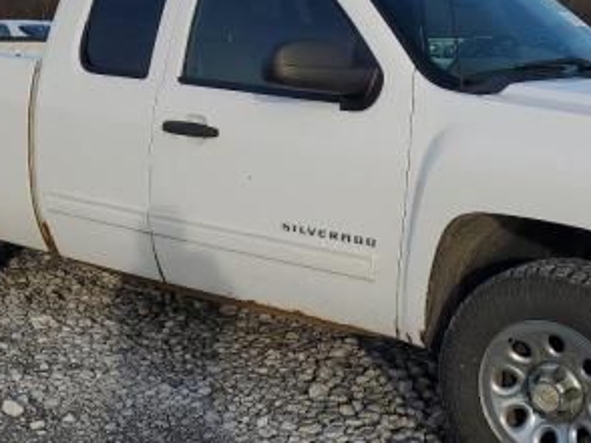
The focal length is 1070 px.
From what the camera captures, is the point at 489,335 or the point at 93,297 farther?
the point at 93,297

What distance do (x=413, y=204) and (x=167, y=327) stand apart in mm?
2268

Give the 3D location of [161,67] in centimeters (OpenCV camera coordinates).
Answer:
(-57, -66, 467)

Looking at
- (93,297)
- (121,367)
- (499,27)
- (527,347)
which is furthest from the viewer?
(93,297)

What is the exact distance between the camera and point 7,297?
6377 millimetres

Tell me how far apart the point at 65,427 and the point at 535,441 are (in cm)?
198

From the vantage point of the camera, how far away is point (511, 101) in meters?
3.69

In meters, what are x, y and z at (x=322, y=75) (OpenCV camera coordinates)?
(0.10, -0.53, 3.89)

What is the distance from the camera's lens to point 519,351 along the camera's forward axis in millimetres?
3678

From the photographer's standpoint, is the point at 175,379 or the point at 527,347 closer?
the point at 527,347

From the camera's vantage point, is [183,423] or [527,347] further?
[183,423]

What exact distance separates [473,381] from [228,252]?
1244mm

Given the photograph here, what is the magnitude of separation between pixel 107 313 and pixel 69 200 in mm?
1102

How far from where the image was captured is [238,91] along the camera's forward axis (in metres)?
4.38

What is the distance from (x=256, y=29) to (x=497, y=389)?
180 centimetres

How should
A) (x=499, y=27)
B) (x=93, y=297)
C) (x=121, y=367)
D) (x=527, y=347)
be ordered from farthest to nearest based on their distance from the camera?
(x=93, y=297) > (x=121, y=367) > (x=499, y=27) > (x=527, y=347)

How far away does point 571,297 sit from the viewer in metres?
3.45

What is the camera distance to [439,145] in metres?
3.77

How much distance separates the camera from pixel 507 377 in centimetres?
372

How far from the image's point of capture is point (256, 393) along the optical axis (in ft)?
15.8

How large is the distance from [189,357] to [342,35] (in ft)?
6.28

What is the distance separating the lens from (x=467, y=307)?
12.3 feet

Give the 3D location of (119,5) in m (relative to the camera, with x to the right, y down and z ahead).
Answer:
(-0.80, -0.99, 4.98)
